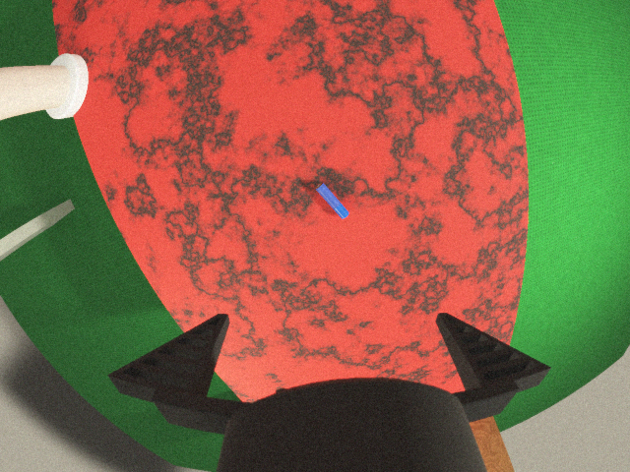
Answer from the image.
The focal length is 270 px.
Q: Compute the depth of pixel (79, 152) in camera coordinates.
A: About 114.7 cm
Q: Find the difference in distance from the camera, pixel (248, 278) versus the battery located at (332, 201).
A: About 5.6 cm
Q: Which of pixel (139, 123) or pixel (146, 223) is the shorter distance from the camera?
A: Pixel (139, 123)
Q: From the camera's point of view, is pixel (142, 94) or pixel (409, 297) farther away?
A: Pixel (409, 297)
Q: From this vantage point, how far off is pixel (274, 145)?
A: About 26.6 cm
